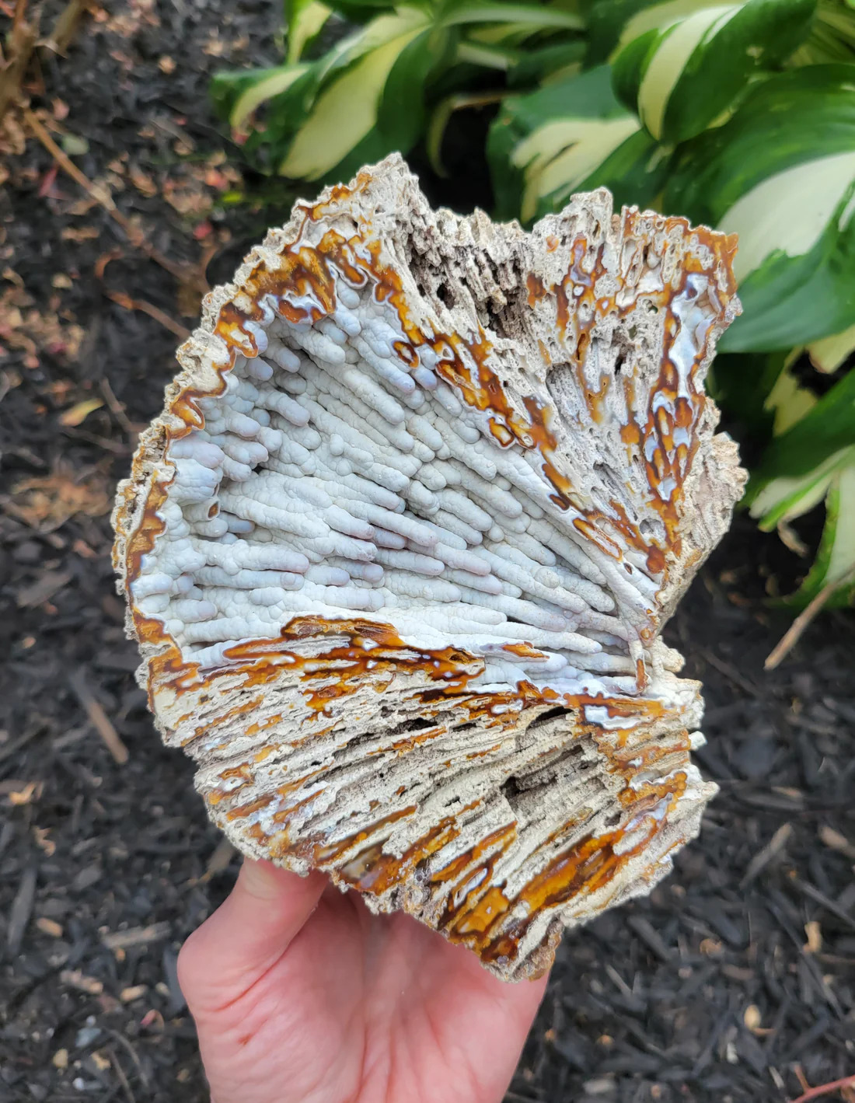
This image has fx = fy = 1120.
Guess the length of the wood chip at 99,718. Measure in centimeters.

4.0 cm

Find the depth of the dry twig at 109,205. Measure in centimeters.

48.2 cm

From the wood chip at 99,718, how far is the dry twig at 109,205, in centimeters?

21.9 cm

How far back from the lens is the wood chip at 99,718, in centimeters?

43.5 cm

